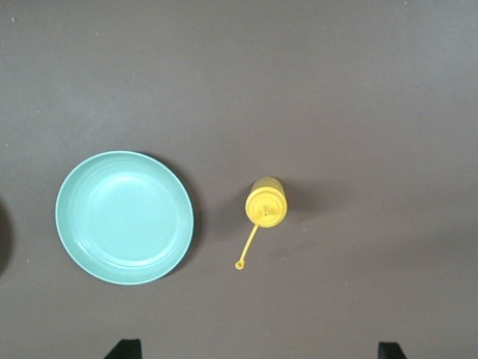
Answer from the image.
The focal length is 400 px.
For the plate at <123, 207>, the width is 20.0 cm.
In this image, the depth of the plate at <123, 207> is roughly 59.2 cm.
